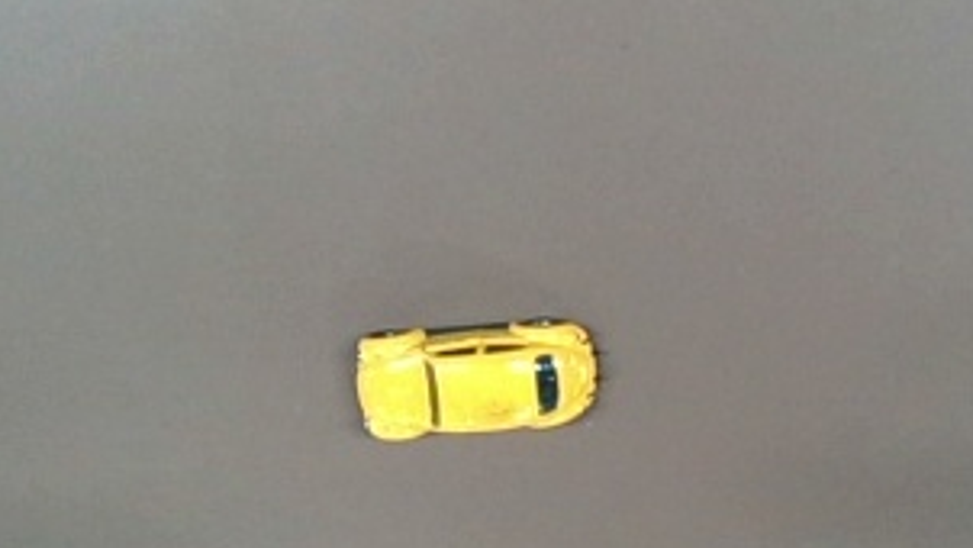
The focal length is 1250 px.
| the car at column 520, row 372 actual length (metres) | 0.106 |
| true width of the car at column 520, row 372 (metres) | 0.045 |
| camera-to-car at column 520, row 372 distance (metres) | 0.533 |
